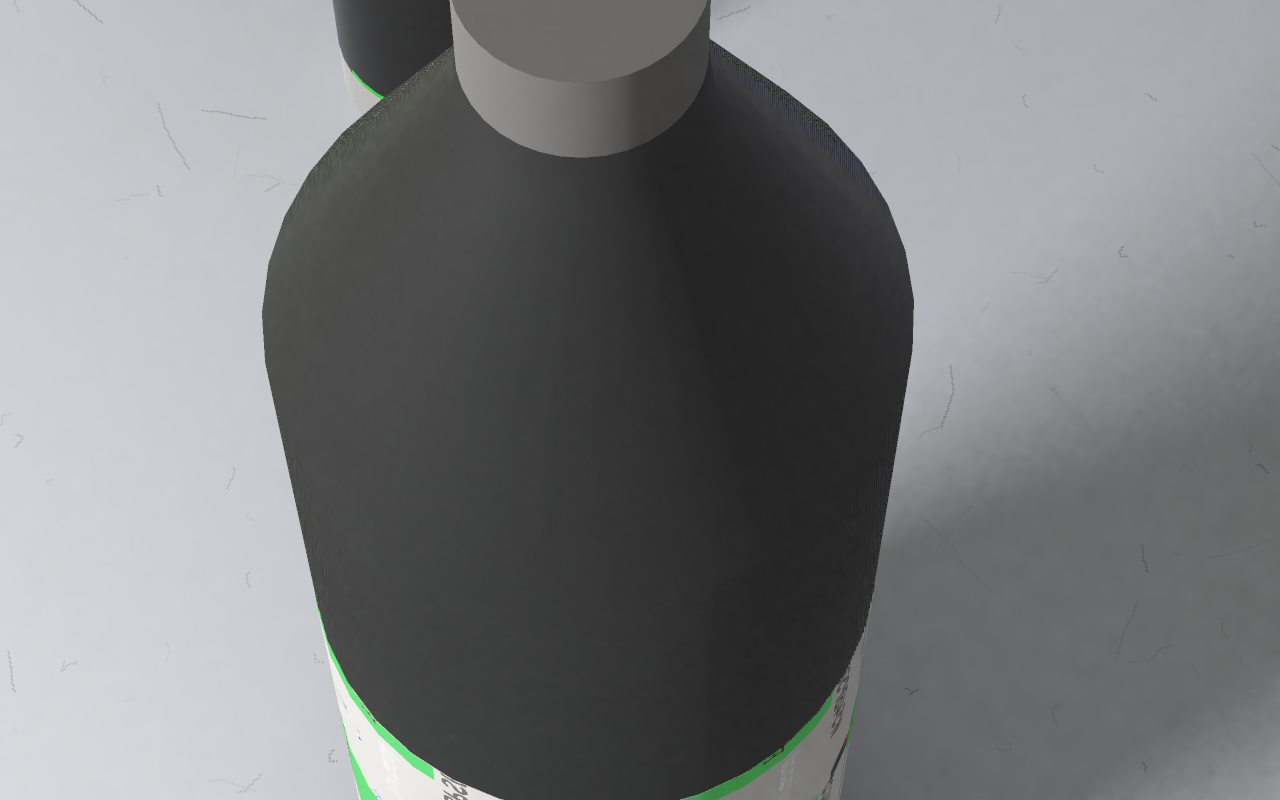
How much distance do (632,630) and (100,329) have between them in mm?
301

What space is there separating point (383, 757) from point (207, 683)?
0.163 m

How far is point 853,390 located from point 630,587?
3.9 centimetres

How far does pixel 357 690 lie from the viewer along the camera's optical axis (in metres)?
0.490

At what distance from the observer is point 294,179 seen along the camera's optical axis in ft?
2.347

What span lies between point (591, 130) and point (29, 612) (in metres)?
0.332

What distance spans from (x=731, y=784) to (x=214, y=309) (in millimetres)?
250

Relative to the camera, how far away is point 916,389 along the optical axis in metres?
0.692

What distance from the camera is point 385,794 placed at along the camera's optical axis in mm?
523

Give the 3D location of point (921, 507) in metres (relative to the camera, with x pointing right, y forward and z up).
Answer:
(0.059, 0.679, -0.023)

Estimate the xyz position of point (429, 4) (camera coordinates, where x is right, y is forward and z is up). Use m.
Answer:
(-0.044, 0.667, 0.082)

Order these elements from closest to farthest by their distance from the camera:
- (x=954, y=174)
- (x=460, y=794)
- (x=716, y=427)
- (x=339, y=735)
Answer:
(x=716, y=427) → (x=460, y=794) → (x=339, y=735) → (x=954, y=174)

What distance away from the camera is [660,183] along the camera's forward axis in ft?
1.253

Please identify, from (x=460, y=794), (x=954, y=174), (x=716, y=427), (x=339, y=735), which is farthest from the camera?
(x=954, y=174)

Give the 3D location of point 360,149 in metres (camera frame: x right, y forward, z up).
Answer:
(-0.036, 0.417, 0.032)

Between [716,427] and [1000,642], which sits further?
[1000,642]

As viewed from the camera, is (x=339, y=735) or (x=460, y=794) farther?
(x=339, y=735)

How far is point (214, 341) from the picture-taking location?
697 mm

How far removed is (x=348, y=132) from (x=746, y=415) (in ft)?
0.242

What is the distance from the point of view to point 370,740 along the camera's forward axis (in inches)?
19.90

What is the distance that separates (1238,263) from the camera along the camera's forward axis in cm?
70.6

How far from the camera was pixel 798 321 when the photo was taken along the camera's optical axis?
0.406 meters

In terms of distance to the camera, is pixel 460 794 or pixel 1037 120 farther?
pixel 1037 120
